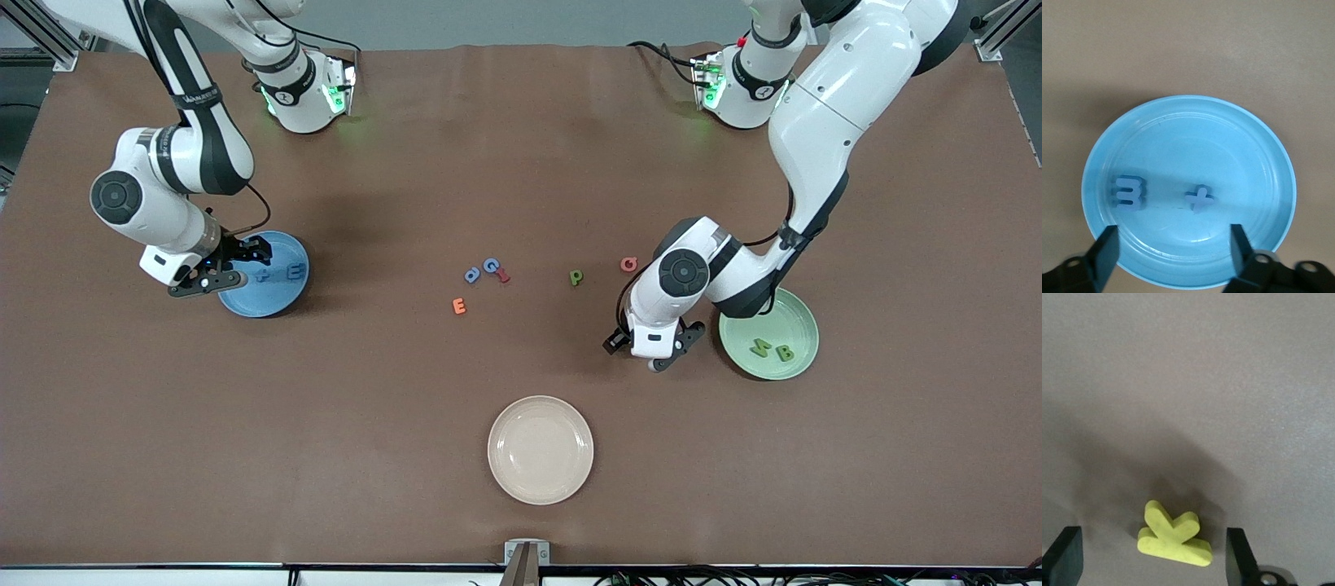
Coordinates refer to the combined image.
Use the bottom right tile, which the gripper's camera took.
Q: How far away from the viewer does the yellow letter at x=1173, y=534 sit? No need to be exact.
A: 15 cm
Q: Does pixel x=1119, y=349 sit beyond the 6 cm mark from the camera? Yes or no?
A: yes
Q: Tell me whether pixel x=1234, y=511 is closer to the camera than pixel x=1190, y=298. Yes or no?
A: no
